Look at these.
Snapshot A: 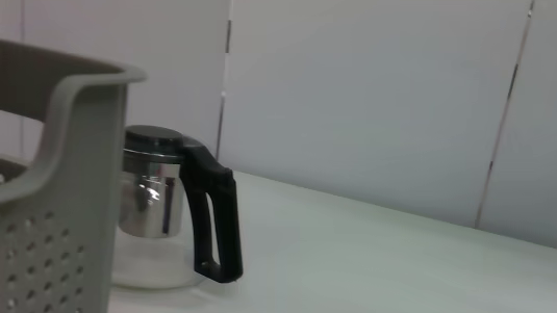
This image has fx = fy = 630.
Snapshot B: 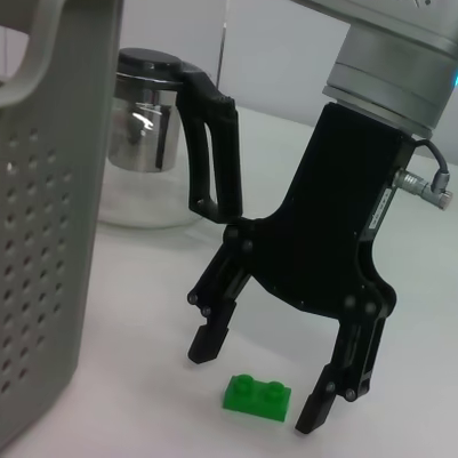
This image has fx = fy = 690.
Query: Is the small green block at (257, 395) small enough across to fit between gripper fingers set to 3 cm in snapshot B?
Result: Yes
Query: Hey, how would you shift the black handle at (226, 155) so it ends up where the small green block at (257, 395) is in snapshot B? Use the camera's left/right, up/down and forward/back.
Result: Right by 3.4 cm, down by 12.5 cm and back by 14.1 cm
